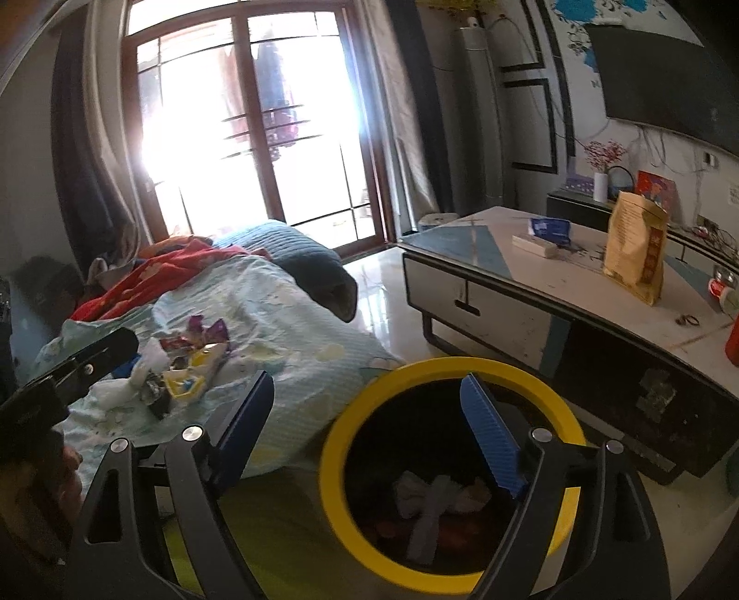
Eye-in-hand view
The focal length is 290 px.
Of the spot at x=209, y=394 and the spot at x=310, y=123, the more remote from the camera is the spot at x=310, y=123.
The spot at x=509, y=147 has a depth from the camera of 1.83 m.
The spot at x=310, y=123 lies at a distance from the spot at x=509, y=147 of about 1.56 m.
The image puts the spot at x=389, y=187 at a depth of 2.07 m.
From the viewpoint of this photo, the spot at x=138, y=280 is 0.66 m away.
The direct distance between the spot at x=438, y=213 and the spot at x=389, y=187 works out to 0.43 m.
Between the spot at x=438, y=213 and the spot at x=246, y=170, the nearer to the camera turns out to be the spot at x=246, y=170.
